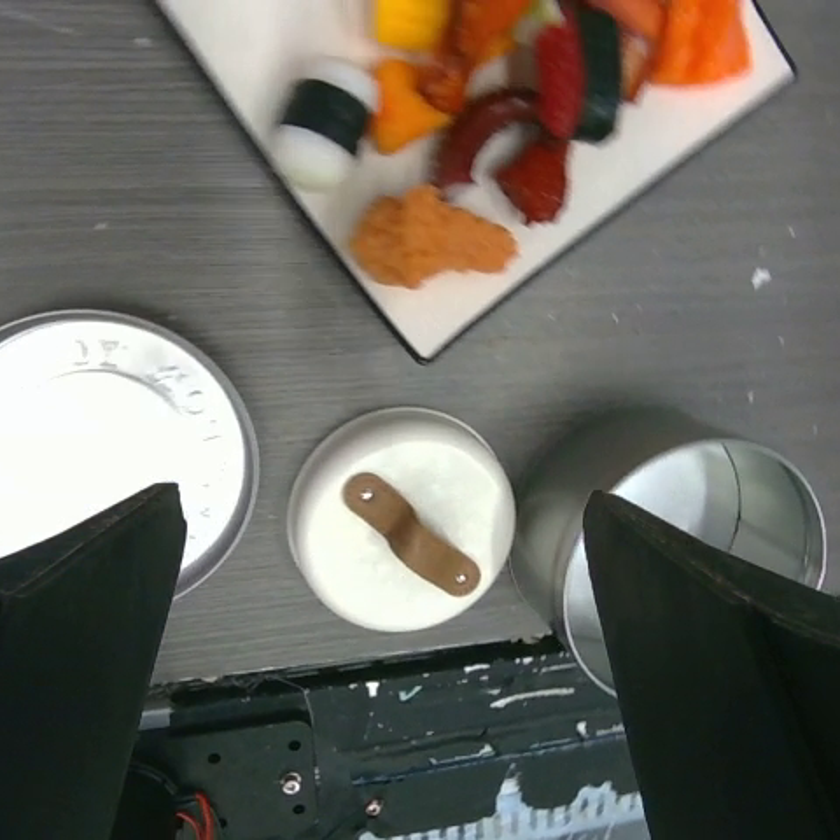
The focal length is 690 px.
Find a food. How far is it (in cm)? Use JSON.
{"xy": [413, 237], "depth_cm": 25.6}
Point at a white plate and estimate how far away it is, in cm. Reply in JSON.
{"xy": [254, 44], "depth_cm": 26.2}
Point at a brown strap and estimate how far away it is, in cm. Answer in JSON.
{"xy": [370, 497], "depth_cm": 30.6}
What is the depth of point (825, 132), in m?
0.338
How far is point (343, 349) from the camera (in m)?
0.314
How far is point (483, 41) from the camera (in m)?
0.246
